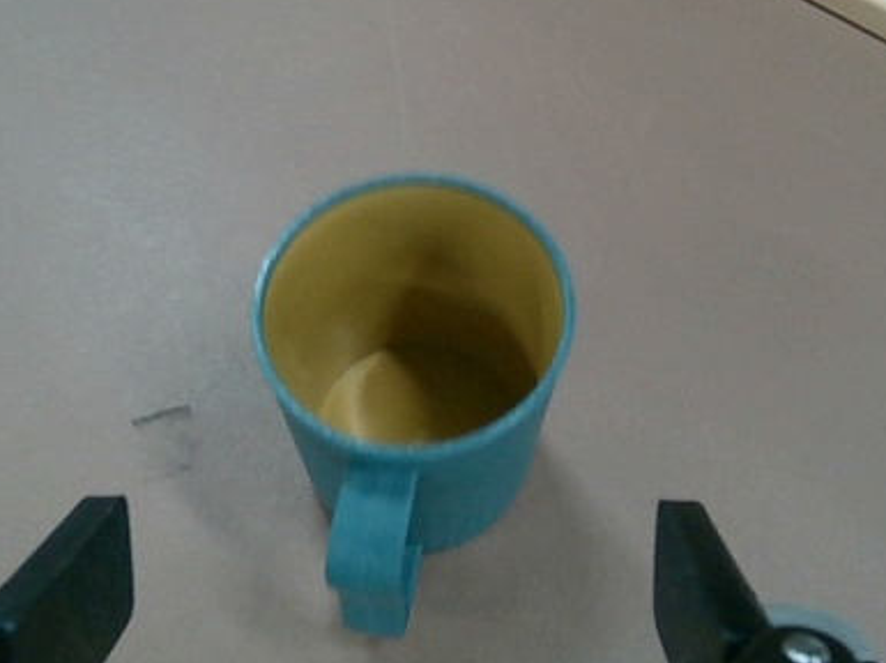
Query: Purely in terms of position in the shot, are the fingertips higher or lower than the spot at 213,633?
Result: higher
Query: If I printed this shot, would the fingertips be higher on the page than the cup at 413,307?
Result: no
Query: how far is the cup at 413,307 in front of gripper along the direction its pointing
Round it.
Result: about 14 cm
